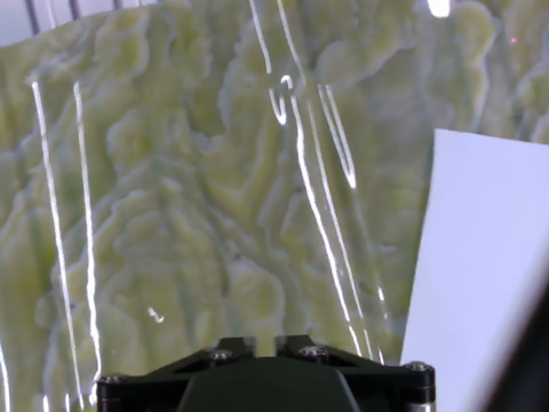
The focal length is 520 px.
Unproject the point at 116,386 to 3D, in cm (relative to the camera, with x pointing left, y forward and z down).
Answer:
(3.8, 12.3, 4.3)

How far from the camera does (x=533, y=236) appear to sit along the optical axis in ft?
1.467

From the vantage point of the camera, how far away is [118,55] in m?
0.459

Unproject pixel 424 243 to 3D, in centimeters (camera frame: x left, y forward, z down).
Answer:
(-13.0, 44.8, 3.2)

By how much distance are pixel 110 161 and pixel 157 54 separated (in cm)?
10.4

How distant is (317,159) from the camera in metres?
0.452

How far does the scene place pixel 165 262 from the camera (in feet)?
1.510

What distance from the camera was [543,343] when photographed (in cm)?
44.8

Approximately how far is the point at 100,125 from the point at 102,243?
0.105 metres

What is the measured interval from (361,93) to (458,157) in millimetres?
99

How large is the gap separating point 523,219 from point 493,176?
44mm

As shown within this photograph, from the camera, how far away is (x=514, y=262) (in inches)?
17.63

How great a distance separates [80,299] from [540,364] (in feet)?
1.340

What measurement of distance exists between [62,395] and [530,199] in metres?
0.448

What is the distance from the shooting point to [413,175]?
1.471 feet

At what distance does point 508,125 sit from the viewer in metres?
0.449

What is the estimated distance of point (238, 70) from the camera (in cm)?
45.5

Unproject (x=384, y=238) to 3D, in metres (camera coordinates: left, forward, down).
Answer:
(-0.096, 0.449, 0.028)
